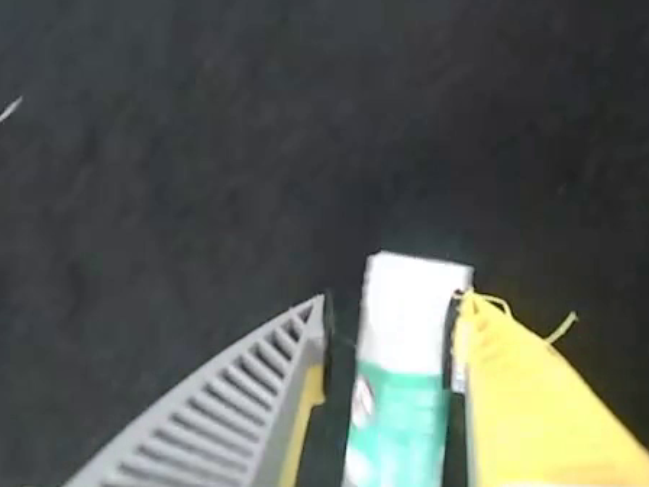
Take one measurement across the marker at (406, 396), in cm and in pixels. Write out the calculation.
Physical size ≈ 1.9 cm
Edge pixels: (353, 389), (446, 402)
Apparent size = √((446 - 353)² + (402 - 389)²) = 94 px
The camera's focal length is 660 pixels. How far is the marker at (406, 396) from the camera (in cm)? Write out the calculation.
Depth = focal length × physical size / apparent size = 660 × 1.9 / 94 = 13.3 cm
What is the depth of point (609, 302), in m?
0.160
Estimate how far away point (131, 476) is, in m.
0.082
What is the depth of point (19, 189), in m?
0.154
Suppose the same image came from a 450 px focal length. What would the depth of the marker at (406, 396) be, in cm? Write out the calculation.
Depth = focal length × physical size / apparent size = 450 × 1.9 / 94 = 9.1 cm
